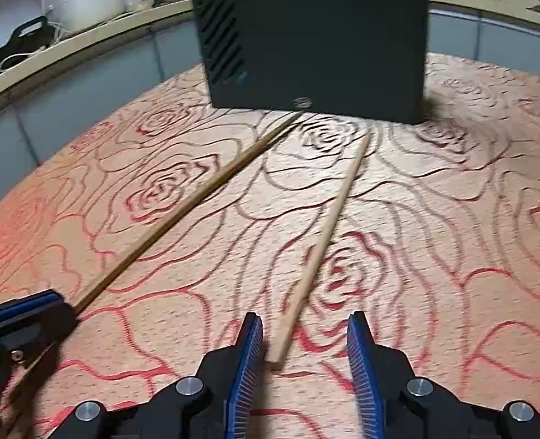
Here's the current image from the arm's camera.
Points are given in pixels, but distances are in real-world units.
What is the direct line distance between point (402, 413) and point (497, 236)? 13.3 cm
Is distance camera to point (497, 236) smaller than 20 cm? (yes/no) yes
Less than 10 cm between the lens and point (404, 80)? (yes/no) no
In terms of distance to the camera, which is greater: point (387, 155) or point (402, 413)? point (387, 155)
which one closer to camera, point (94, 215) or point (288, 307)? point (288, 307)
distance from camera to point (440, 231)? 16.3 cm
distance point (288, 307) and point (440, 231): 9.0 cm
